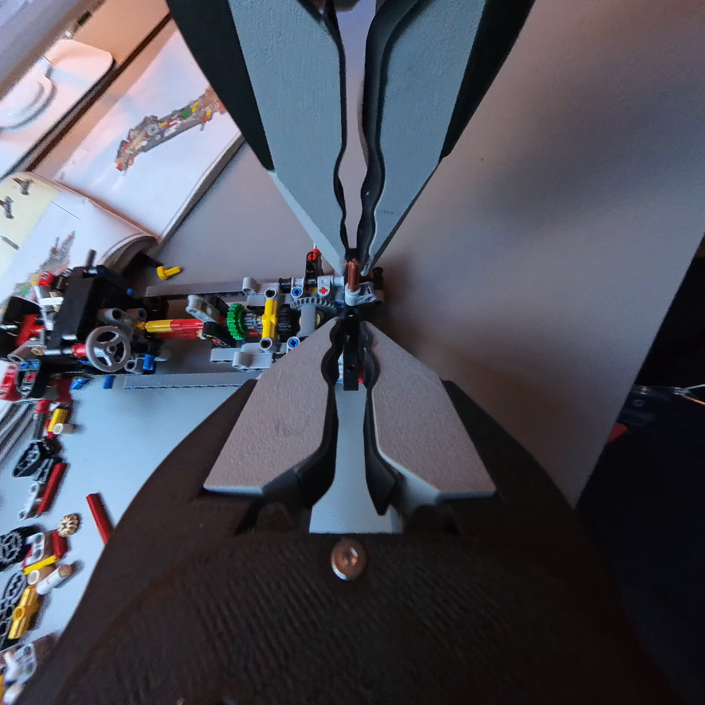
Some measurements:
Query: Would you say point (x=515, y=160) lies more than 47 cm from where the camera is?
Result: No.
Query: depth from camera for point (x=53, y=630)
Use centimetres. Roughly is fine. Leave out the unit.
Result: 18
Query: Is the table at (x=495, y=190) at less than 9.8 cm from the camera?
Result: No.
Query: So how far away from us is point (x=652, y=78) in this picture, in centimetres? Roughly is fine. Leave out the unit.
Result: 20
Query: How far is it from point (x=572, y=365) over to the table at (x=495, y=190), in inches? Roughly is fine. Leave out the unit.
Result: 5
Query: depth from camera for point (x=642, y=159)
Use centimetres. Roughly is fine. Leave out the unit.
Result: 18
